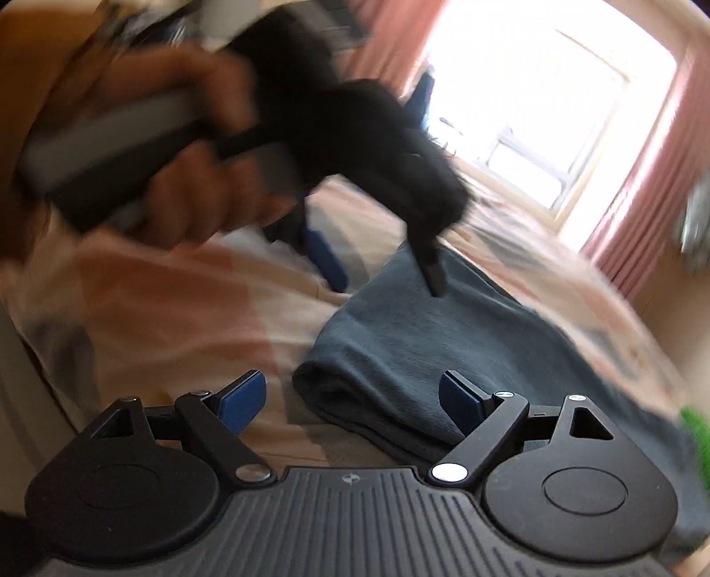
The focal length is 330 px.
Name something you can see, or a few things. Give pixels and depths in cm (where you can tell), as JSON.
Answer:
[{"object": "cloth", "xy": [422, 337], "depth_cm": 19.6}, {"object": "window", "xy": [554, 110]}]

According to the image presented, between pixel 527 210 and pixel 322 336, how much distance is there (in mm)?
2923

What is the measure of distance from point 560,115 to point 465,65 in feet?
3.07

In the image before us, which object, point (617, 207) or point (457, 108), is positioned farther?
point (457, 108)

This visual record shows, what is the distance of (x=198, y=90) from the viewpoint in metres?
0.10

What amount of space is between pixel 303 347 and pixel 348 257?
9.9 centimetres

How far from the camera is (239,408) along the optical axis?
10.0cm

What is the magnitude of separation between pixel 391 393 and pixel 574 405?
8.3 cm

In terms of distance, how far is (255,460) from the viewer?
0.06 m

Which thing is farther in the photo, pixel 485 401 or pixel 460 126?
pixel 460 126

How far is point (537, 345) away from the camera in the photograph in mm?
250

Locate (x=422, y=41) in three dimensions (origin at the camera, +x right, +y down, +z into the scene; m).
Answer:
(0.391, -1.585, 1.500)

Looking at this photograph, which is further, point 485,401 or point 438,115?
point 438,115

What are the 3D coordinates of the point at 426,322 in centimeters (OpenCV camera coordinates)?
(4.4, 1.1, 21.0)

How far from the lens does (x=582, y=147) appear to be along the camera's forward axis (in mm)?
2157

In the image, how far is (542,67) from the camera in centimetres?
197.4

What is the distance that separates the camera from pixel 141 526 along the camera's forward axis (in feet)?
0.12

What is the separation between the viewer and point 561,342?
26.5cm
